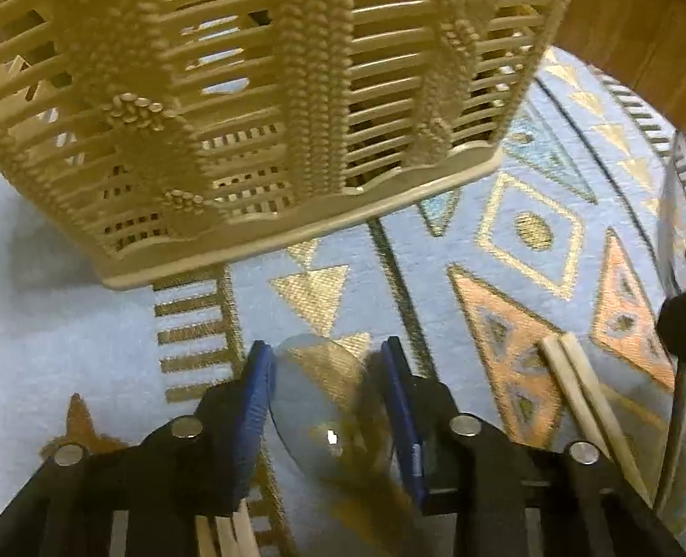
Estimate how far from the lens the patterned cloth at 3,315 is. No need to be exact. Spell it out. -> one hundred thirty-four millimetres
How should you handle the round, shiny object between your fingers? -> Gently, with a light grip.
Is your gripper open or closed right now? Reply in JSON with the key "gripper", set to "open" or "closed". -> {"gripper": "open"}
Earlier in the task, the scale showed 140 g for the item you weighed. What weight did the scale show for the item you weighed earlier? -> 140 g
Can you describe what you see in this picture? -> A gripper with two dark fingers is around a round, shiny object above a blue cloth with gold and orange geometric patterns, next to a tan slatted basket and some thin wooden sticks.
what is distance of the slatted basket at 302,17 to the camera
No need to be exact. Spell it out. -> seventy-one millimetres
